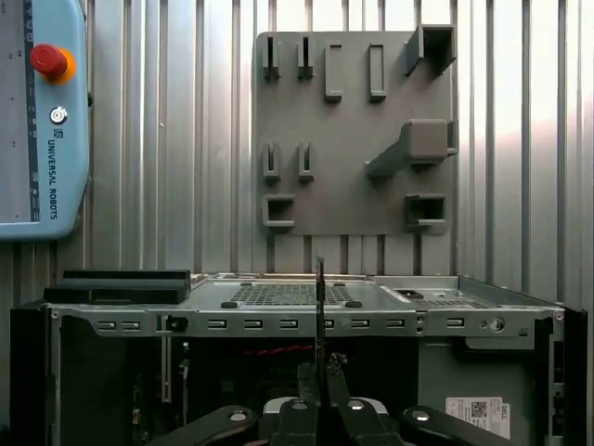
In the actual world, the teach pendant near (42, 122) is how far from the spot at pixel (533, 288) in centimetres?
53.7 centimeters.
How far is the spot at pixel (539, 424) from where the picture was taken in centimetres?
23.7 centimeters.
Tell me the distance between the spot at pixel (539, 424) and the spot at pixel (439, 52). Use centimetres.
34.4 centimeters.
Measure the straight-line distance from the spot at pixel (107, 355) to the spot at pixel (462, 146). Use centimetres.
41.6 centimeters.
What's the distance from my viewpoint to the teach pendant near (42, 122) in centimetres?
36.0 centimeters.
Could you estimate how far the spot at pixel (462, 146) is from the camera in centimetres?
39.6 centimeters.
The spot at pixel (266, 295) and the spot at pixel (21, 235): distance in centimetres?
26.6 centimeters.
